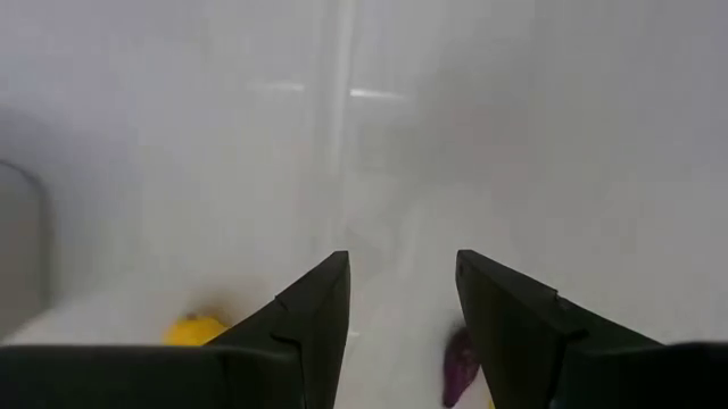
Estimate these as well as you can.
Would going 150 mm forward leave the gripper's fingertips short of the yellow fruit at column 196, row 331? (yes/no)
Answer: no
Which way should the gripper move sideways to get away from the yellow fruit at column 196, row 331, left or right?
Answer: right
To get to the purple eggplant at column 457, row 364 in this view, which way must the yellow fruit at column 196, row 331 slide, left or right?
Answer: right
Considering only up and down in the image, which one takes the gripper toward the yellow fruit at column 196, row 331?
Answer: down
